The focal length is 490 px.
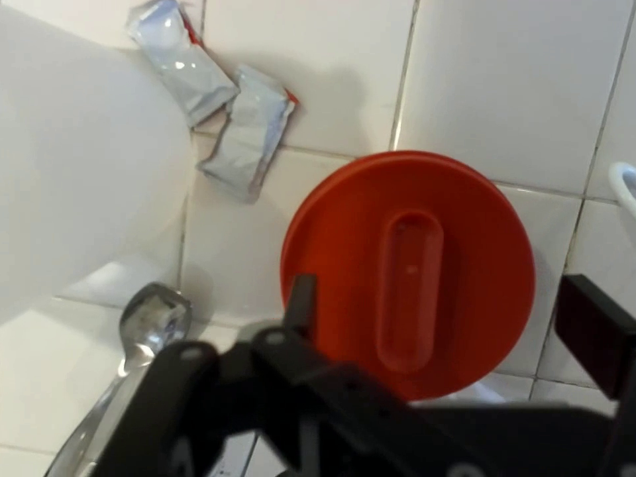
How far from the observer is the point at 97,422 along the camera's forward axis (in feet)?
1.062

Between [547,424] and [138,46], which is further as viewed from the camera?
[138,46]

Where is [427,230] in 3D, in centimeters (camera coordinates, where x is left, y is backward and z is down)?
(-4.7, -20.3, -0.3)

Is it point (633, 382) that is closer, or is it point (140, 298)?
point (633, 382)

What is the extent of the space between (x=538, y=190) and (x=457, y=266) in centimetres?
8.9

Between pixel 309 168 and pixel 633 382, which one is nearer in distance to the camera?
pixel 633 382

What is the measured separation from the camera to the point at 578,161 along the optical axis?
25.8cm

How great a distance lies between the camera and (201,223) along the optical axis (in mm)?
290

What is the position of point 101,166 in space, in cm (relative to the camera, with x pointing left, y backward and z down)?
(8.3, -19.3, -2.8)

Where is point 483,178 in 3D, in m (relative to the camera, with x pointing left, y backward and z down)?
(-0.071, -0.204, -0.026)

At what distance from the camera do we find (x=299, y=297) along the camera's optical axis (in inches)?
5.52

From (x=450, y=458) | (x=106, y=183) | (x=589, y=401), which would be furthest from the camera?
(x=589, y=401)

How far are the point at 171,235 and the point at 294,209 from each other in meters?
0.076

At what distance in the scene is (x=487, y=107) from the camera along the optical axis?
25.8 cm

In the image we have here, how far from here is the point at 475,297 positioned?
0.706ft

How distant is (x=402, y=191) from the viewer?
0.677 ft

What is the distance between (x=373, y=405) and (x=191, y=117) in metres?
0.225

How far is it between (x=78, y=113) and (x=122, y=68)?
6.6 centimetres

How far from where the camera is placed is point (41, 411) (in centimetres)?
33.0

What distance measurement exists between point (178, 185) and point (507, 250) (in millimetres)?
173

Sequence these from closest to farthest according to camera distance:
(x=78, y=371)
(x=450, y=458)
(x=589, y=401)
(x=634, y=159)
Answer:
(x=450, y=458) → (x=634, y=159) → (x=589, y=401) → (x=78, y=371)

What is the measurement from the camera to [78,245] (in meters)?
0.187
